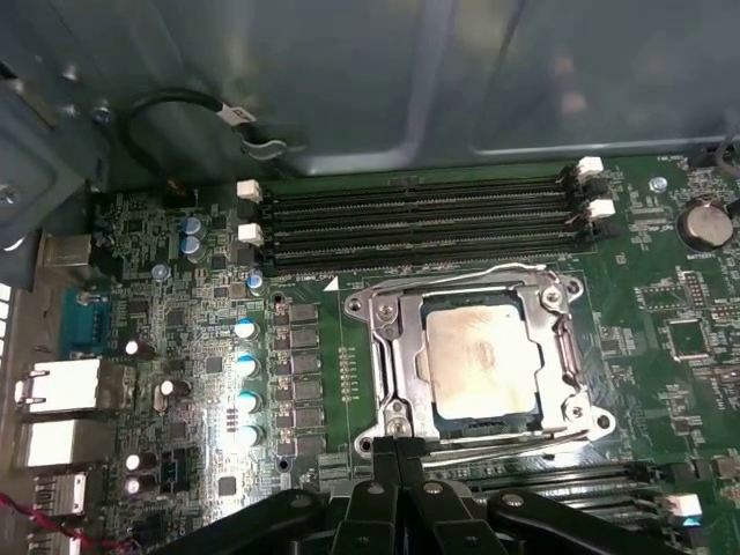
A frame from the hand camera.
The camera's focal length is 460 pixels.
the coin battery located at (704, 223) span across: 2.2 cm
d(the steel cpu cover located at (413, 368), the coin battery located at (704, 223)): 14.6 cm
